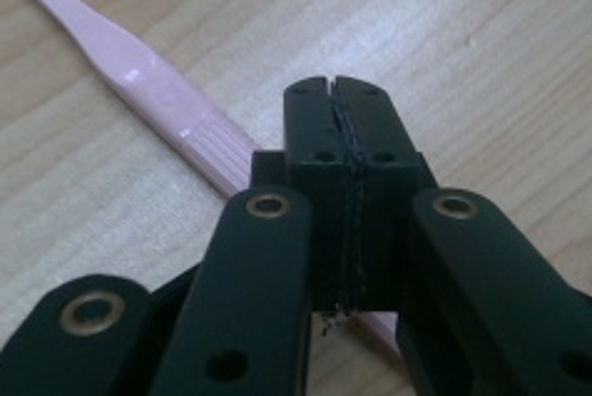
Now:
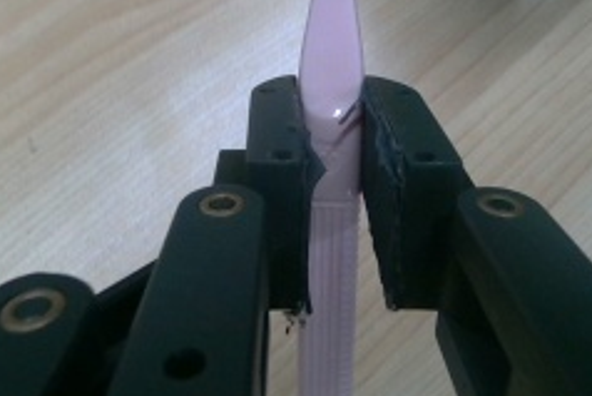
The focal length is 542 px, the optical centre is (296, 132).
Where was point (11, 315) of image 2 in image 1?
on the gripper
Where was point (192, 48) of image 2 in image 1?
out of view
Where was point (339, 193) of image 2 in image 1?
moved
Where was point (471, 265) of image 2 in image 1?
on the gripper
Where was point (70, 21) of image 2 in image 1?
out of view
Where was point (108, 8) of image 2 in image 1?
out of view
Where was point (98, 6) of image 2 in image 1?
out of view
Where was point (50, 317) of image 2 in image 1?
on the gripper
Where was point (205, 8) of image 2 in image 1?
out of view
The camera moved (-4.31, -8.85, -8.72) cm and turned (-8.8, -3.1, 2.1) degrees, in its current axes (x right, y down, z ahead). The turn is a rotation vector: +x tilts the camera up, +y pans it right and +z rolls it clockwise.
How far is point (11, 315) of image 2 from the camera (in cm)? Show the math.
In image 1: it moves with the camera, so can't triangulate
Depth by eye ≈ 6.0 cm
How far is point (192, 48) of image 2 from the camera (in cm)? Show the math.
In image 1: out of view, so can't triangulate
Depth by eye ≈ 23.0 cm
